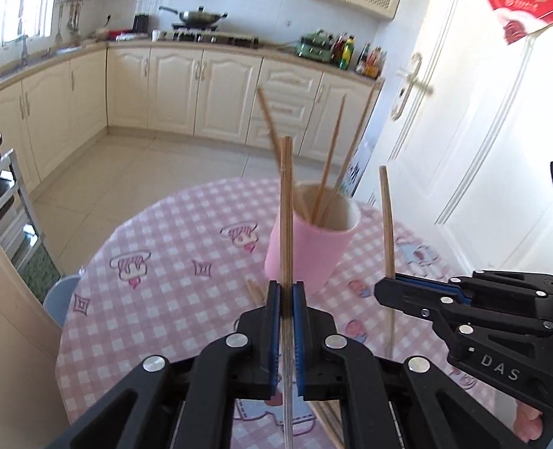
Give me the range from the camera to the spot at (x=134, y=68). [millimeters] The camera is 1486 millimeters from the spot at (x=134, y=68).
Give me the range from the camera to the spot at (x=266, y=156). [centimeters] About 196.1 centimeters from the camera.
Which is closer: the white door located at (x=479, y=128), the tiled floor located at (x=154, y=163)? Pretty sure it's the white door.
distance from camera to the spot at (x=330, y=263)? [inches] I'd estimate 10.7 inches.
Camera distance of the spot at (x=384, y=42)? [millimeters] Close to 1518 millimeters.
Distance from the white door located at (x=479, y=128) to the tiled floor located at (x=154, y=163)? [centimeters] ~174.4 centimeters
